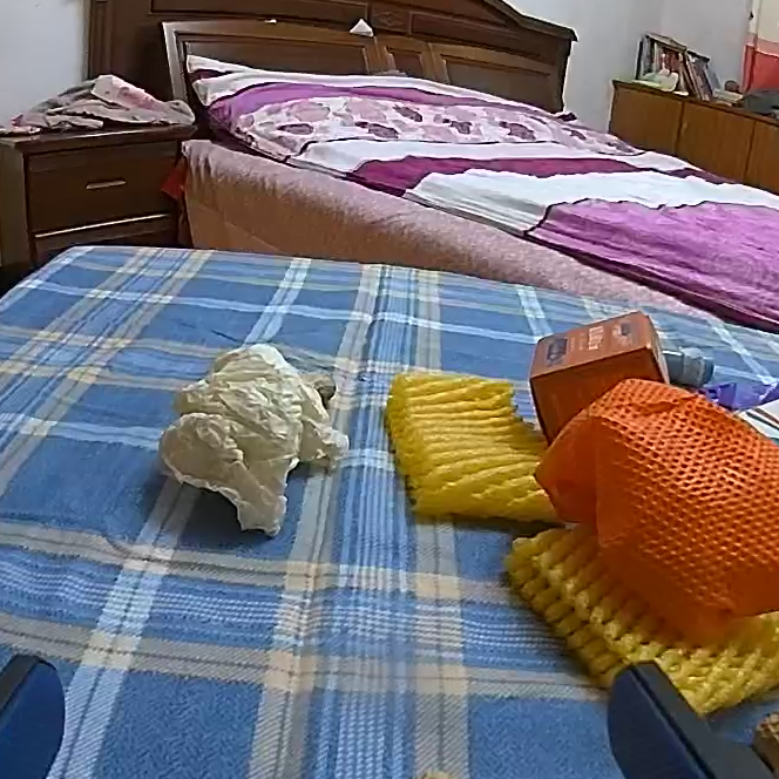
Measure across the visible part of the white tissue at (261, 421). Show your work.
Actual span ~ 4.8 cm
Edges: (205, 488), (301, 374)
Apparent span = sqrt((301 - 205)**2 + (488 - 374)**2) = 149 px
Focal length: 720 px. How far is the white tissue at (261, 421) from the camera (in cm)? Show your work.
Depth = focal length * actual span / apparent span = 720 * 4.8 / 149 = 23.2 cm
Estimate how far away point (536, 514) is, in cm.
23.5
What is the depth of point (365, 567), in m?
0.213
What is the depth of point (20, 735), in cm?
9.3
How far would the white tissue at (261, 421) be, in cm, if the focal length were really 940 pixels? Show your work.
Depth = focal length * actual span / apparent span = 940 * 4.8 / 149 = 30.3 cm
